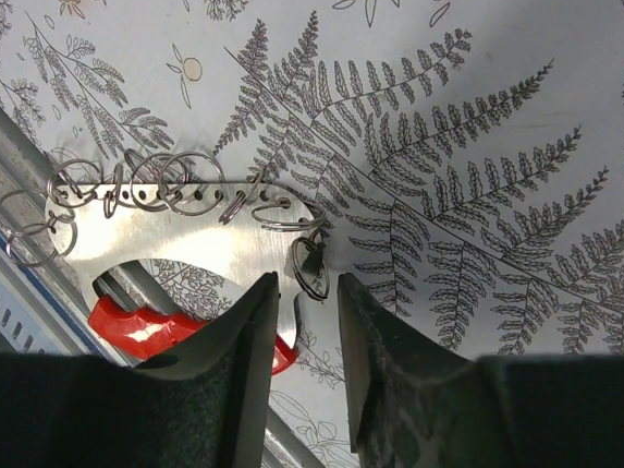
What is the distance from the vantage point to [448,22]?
0.372 feet

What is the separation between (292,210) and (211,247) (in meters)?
0.043

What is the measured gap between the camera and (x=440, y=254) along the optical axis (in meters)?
0.135

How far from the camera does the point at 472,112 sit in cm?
11.8

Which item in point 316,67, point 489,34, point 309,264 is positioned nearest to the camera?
point 489,34

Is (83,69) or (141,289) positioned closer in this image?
(83,69)

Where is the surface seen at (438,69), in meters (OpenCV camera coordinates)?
(0.035, -0.046, 0.118)

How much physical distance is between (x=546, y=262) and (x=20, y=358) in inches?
4.97

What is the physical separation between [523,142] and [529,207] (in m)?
0.018

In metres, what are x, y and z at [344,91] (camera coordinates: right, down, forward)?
(0.010, -0.044, 0.131)

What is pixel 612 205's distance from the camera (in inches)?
4.35

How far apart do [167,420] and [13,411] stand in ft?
0.046

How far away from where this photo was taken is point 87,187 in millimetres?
194

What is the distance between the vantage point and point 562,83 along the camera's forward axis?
0.107m

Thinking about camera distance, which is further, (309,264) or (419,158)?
(309,264)

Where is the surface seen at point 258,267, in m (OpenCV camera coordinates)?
(-0.021, 0.013, 0.167)

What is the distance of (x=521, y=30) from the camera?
10.7cm

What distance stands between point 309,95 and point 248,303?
0.226ft

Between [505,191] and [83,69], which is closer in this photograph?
[505,191]

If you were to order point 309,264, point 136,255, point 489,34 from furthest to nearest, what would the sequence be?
point 136,255 → point 309,264 → point 489,34

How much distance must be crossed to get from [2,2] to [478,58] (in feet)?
0.654

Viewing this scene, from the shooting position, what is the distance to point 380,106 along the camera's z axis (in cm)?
12.8

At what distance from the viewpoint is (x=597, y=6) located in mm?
99
